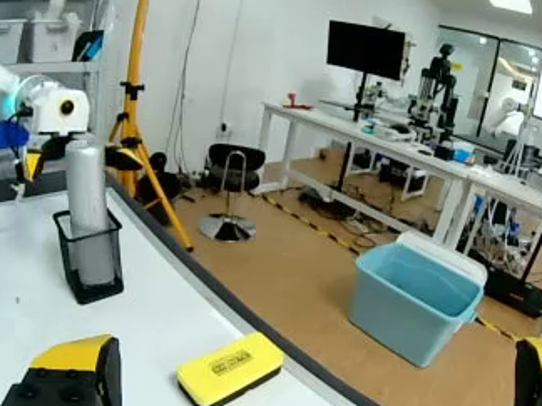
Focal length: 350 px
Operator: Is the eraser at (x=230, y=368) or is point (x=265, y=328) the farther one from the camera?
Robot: Point (x=265, y=328)
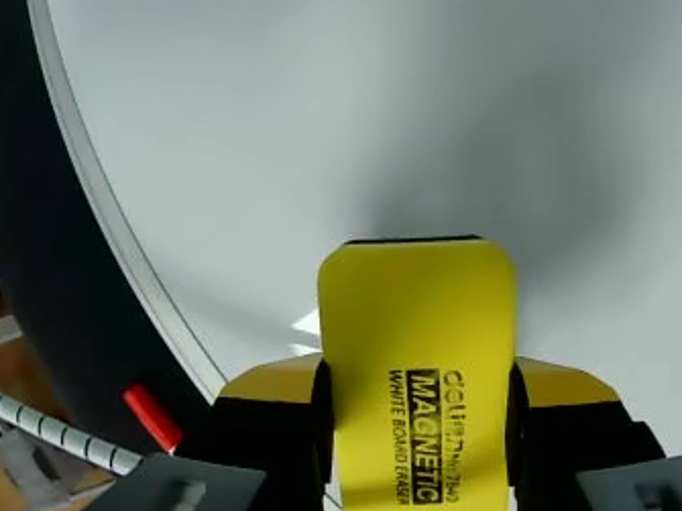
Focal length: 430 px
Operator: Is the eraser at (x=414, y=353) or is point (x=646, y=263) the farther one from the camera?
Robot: Point (x=646, y=263)
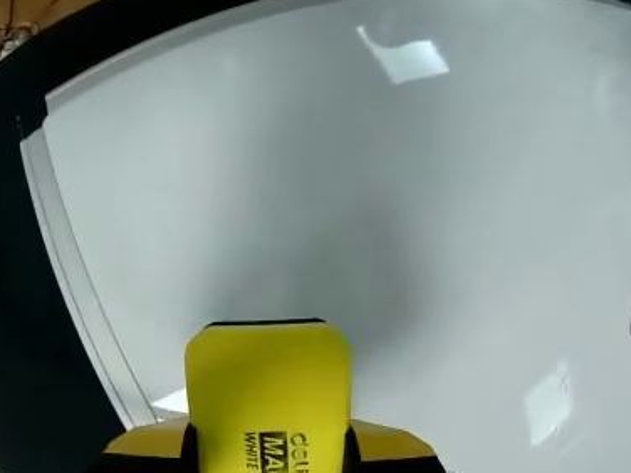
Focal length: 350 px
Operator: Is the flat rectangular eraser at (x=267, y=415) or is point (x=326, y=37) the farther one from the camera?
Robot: Point (x=326, y=37)
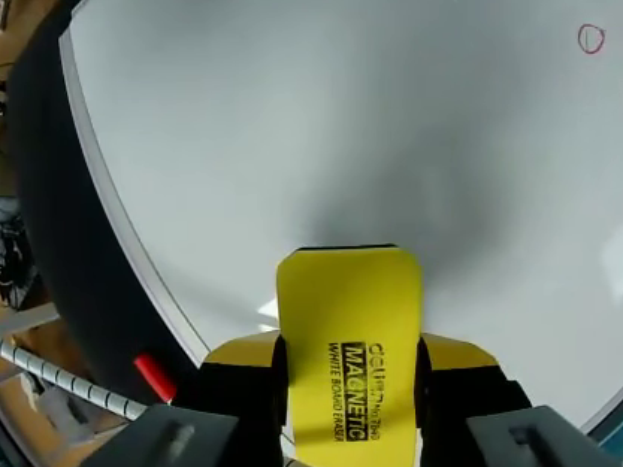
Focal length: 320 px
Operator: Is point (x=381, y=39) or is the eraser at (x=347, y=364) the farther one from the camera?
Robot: Point (x=381, y=39)
